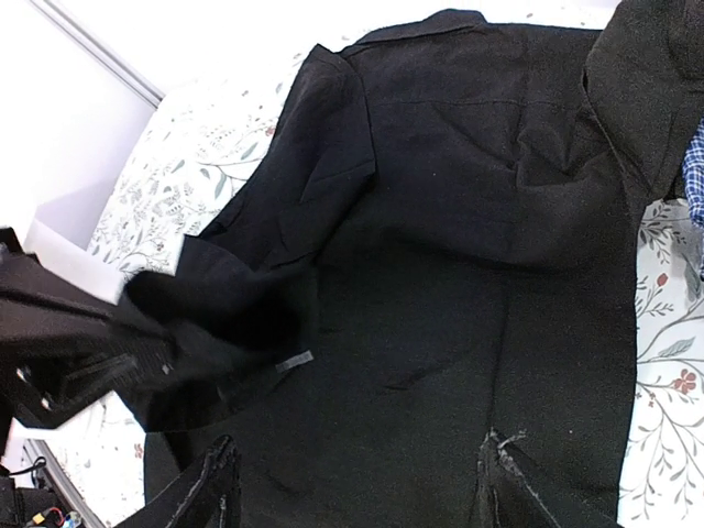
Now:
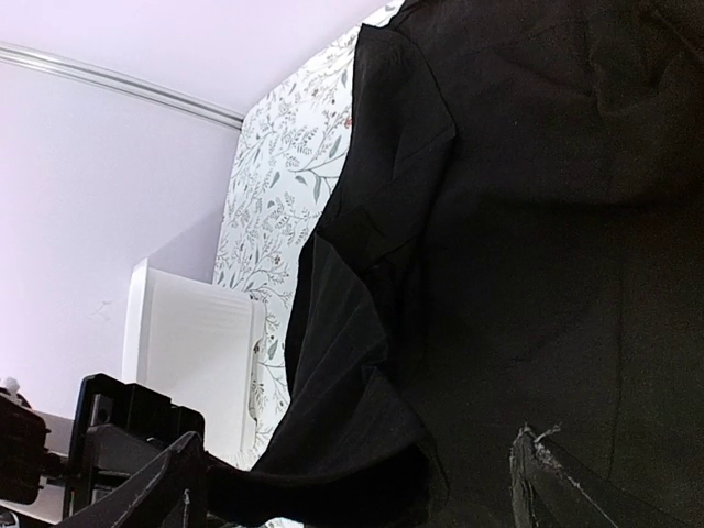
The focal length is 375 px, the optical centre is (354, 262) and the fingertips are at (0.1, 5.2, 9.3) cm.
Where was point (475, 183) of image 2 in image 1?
[383, 217]
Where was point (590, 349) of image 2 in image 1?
[464, 388]
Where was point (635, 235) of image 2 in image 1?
[523, 296]
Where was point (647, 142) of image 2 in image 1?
[553, 218]
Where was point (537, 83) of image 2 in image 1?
[465, 144]
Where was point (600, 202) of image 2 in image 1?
[498, 260]
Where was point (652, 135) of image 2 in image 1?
[560, 214]
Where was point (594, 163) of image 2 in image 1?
[500, 225]
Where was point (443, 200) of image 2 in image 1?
[347, 227]
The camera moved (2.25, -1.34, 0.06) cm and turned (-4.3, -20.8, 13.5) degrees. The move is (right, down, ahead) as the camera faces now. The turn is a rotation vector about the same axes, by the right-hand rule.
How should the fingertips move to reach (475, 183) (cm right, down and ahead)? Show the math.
Match in image 1: (383, 217)
Lens distortion: too large to triangulate
Depth by eye ≈ 25.6 cm
Right of the camera ≈ 8.7 cm
Down from the camera ≈ -5.7 cm
Offset = (right, down, depth) − fingertips = (8.7, -5.7, 25.6) − (0.1, 5.2, 9.3) = (8.6, -10.9, 16.3) cm
Is that point where the fingertips would close? no
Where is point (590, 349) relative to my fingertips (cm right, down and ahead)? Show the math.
Match in image 1: (464, 388)
Lens distortion: too large to triangulate
Depth by eye ≈ 18.1 cm
Right of the camera ≈ 13.5 cm
Down from the camera ≈ 5.0 cm
Offset = (right, down, depth) − fingertips = (13.5, 5.0, 18.1) − (0.1, 5.2, 9.3) = (13.4, -0.2, 8.8) cm
Is that point where the fingertips would close? no
